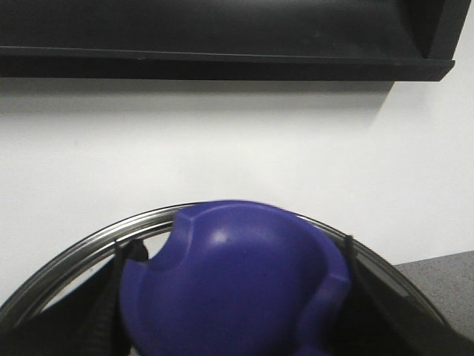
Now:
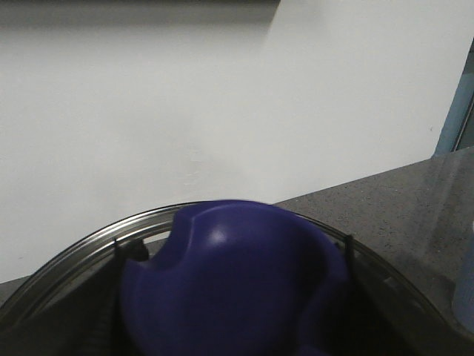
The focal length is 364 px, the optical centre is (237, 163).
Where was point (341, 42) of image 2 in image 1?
[443, 126]
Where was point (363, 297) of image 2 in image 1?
on the gripper
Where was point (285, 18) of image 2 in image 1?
[392, 105]
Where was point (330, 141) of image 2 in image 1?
[426, 215]
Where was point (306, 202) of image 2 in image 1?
hidden
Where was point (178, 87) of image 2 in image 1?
[294, 161]
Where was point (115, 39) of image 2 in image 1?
[252, 122]
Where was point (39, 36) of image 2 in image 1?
[199, 120]
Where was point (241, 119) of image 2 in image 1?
[343, 189]
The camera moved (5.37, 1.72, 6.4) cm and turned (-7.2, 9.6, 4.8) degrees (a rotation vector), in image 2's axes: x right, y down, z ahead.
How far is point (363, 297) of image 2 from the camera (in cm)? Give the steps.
Same point in image 1: it moves with the camera, so can't triangulate
Estimated depth ≈ 9.4 cm
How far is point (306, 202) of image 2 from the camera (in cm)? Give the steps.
Same point in image 1: hidden, so can't triangulate
Estimated depth ≈ 55.4 cm
